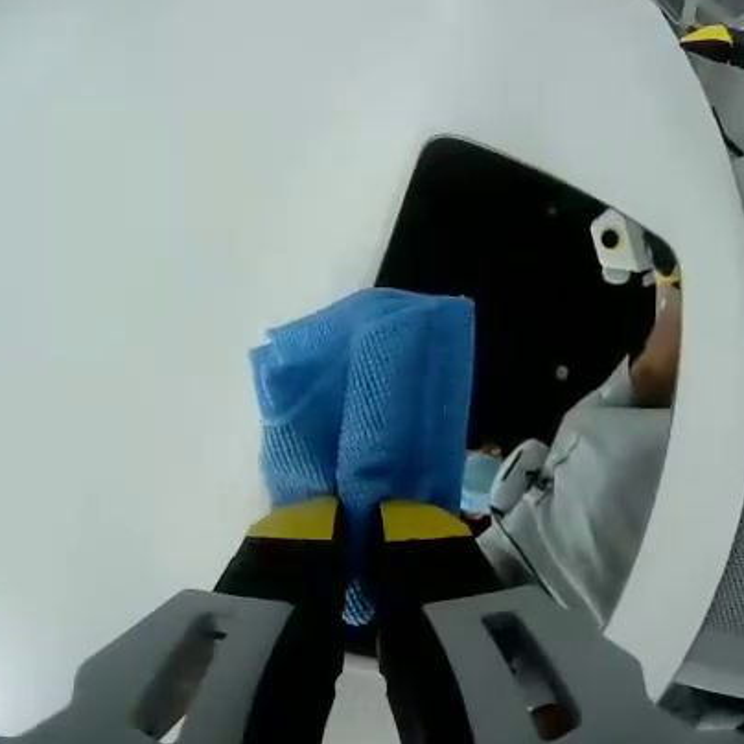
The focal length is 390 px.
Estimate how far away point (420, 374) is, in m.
0.119
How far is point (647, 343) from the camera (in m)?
0.155
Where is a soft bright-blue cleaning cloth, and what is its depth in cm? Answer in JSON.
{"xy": [361, 383], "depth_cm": 11.5}
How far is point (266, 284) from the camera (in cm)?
15.5
